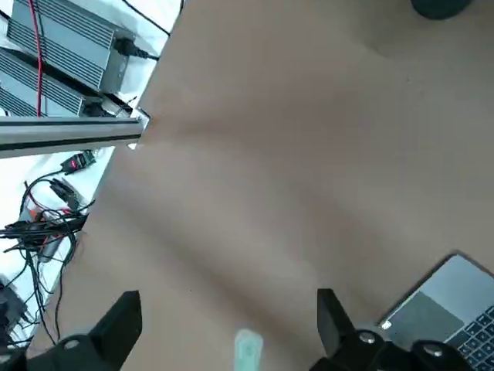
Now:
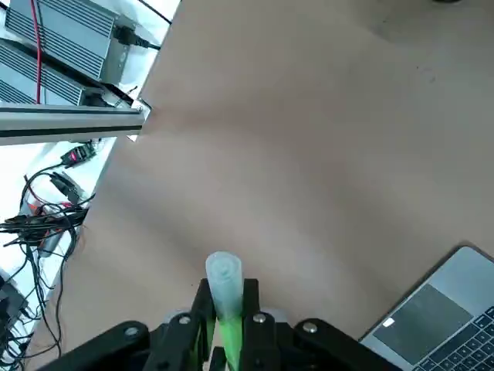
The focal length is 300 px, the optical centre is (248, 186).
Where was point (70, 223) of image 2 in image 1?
[70, 229]
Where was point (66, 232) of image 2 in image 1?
[66, 238]
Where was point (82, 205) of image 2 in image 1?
[81, 212]
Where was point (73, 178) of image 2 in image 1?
[73, 184]
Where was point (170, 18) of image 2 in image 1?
[169, 29]
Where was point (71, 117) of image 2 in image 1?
[72, 128]
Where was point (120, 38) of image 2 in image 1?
[119, 49]
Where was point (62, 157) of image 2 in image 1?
[62, 164]
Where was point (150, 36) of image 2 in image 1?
[149, 47]
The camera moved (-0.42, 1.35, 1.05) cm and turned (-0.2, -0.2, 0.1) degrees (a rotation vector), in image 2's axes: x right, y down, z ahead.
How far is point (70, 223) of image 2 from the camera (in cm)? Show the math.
Match in image 1: (70, 229)
Lens distortion: small
With the camera's turn undone = (70, 229) rotated by (0.2, 0.2, -0.1) degrees = (72, 228)
Parallax in y = 228 − 223 = 5 px, too small to triangulate
Depth ≈ 70.9 cm
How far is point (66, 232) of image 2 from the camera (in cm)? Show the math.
Match in image 1: (66, 238)
Lens distortion: small
With the camera's turn undone = (66, 238) rotated by (0.2, 0.2, -0.1) degrees = (68, 237)
Parallax in y = 237 − 232 = 5 px, too small to triangulate
Depth ≈ 72.7 cm
